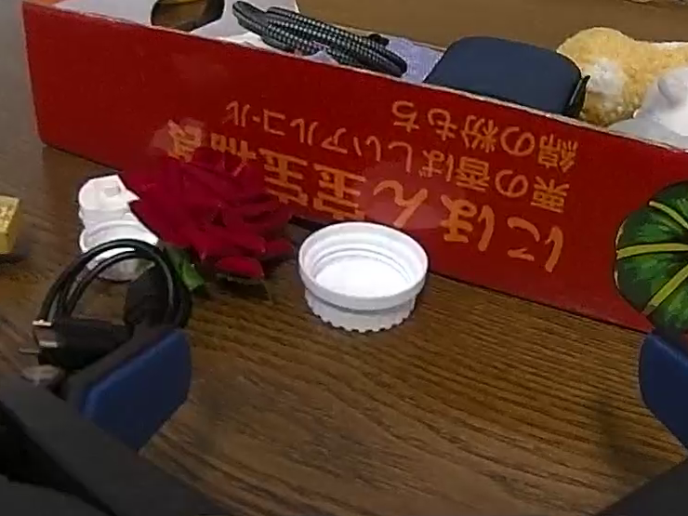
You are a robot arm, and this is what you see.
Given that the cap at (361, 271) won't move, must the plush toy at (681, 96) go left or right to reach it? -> left
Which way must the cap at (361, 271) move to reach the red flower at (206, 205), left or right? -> left
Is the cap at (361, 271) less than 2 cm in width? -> no
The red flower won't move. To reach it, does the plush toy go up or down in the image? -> down
